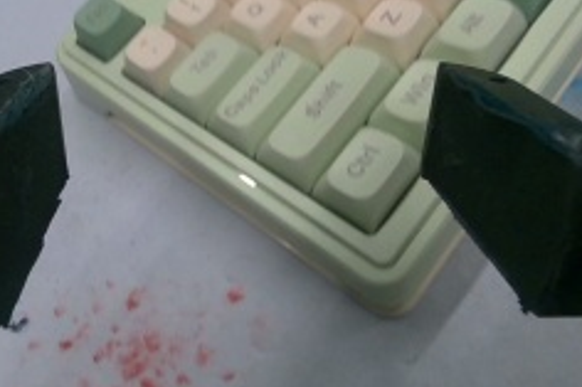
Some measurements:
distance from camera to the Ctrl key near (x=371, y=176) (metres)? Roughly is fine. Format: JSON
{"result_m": 0.12}

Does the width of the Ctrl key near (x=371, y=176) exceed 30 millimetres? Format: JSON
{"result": false}

